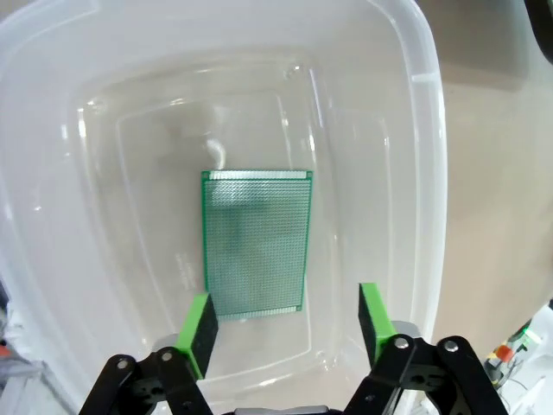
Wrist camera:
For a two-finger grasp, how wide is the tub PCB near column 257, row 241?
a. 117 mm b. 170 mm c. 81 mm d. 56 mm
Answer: c. 81 mm
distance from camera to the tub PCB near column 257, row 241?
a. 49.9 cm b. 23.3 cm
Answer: b. 23.3 cm
